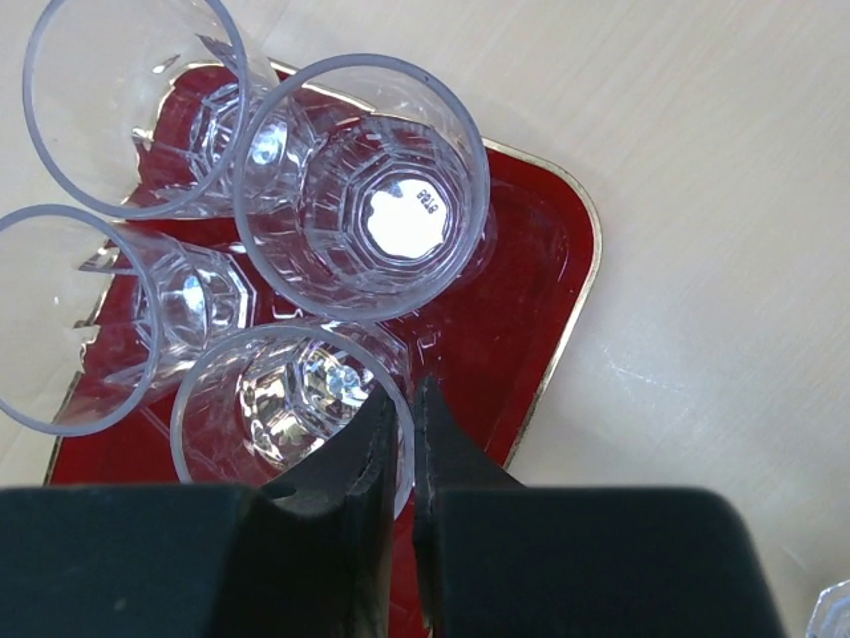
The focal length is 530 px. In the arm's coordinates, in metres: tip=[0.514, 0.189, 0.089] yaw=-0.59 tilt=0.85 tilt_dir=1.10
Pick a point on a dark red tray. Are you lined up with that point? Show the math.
Dark red tray: at (492, 338)
Where the gripper would land if lowered vertically: (433, 368)
Offset right in the image ≈ 0.022 m
Offset up in the image ≈ 0.011 m
Image right, in the arm's axes = (cos(yaw), sin(yaw)) = (cos(-0.59), sin(-0.59)) = (0.831, -0.556)
Image up, in the arm's axes = (-sin(yaw), cos(yaw)) = (0.556, 0.831)
Move = offset right × image right + offset up × image up = 0.022 × (0.831, -0.556) + 0.011 × (0.556, 0.831) = (0.024, -0.003) m
Target = tip + move = (0.514, 0.189) + (0.024, -0.003) = (0.538, 0.186) m
Distance to move = √(0.024² + (-0.003)²) = 0.024 m
Lined up (within 0.02 m)? 0.024 ≥ 0.02, so no
